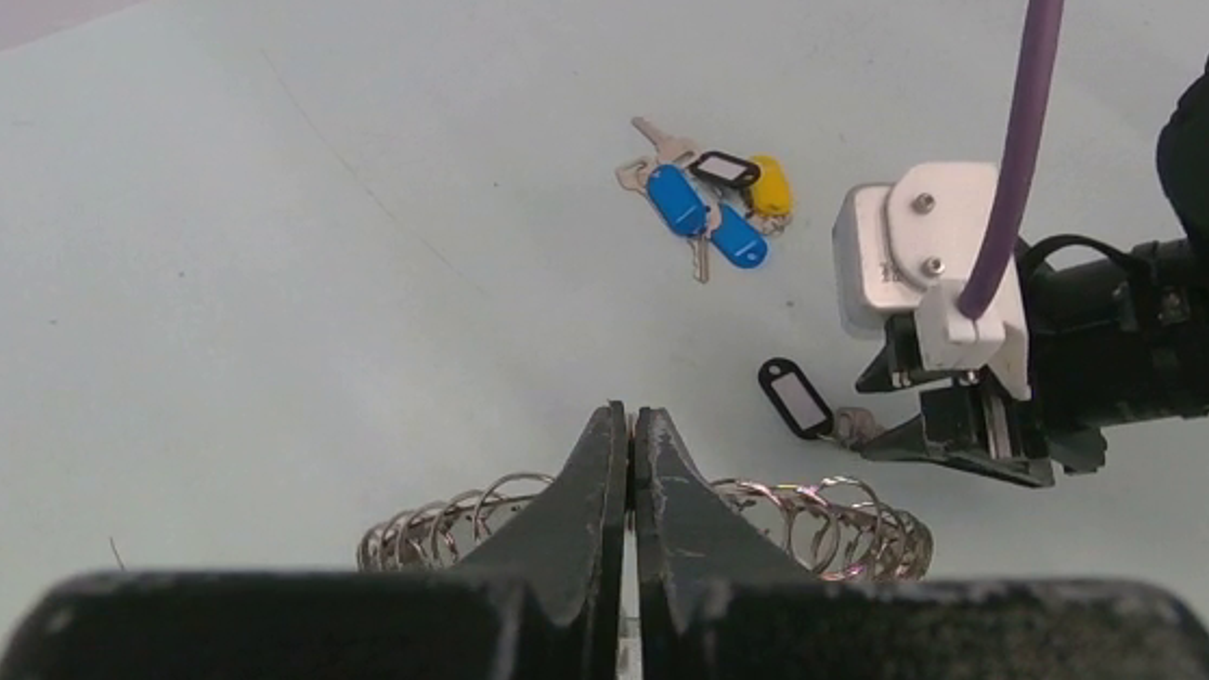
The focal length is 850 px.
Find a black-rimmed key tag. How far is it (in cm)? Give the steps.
Pixel: (785, 384)
Opposite edges: (769, 362), (822, 436)
Apparent size = √((822 - 769)² + (436 - 362)²) = 91 px
Real size ≈ 4.6 cm
Depth = focal length × real size / apparent size = 850 × 4.6 / 91 = 43.0 cm
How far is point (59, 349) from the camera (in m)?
0.421
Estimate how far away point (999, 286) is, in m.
0.211
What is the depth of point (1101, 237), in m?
0.478
